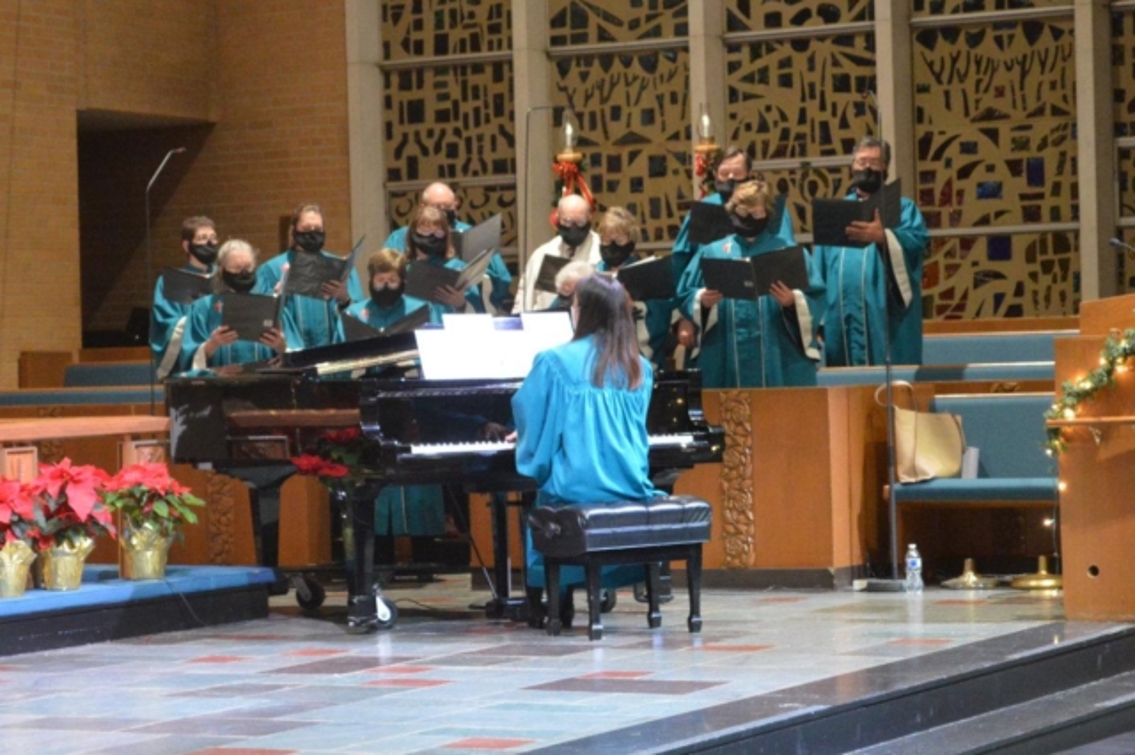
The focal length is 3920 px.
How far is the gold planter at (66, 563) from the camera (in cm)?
1480.0
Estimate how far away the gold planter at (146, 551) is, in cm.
1555.0
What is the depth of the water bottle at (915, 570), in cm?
1719.3
